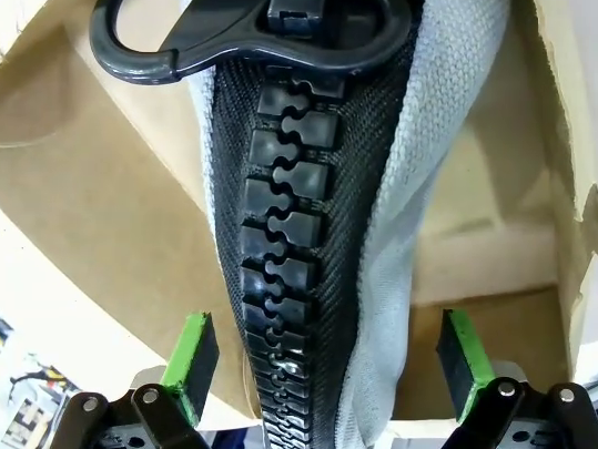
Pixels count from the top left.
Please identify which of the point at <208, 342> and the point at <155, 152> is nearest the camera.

point at <208, 342>

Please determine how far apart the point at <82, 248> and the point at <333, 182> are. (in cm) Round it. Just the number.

14

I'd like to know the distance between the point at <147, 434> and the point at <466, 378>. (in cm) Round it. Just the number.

9

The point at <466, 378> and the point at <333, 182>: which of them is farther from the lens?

point at <466, 378>

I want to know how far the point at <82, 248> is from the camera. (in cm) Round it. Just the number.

16

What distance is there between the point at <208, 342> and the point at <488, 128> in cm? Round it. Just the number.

13

